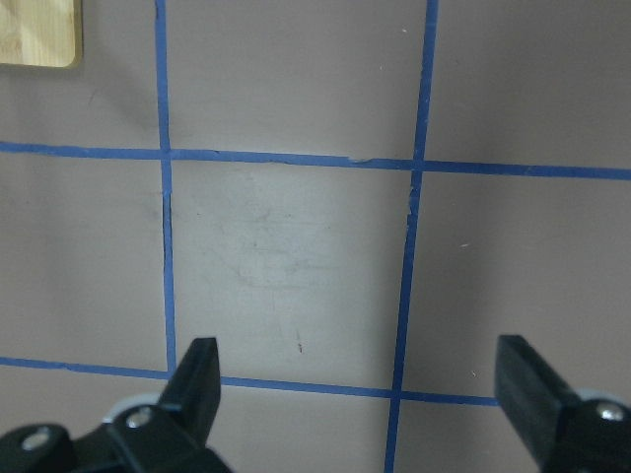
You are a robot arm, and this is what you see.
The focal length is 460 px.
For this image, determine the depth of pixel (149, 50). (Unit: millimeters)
Estimated at 420 millimeters.

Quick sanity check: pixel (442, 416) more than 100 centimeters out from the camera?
no

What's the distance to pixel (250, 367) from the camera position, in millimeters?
485 millimeters, roughly.

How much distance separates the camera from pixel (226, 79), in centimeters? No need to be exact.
I'd say 42 centimeters.

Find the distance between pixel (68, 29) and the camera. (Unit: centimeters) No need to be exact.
Depth: 41 centimeters.

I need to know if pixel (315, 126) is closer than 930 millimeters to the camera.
yes

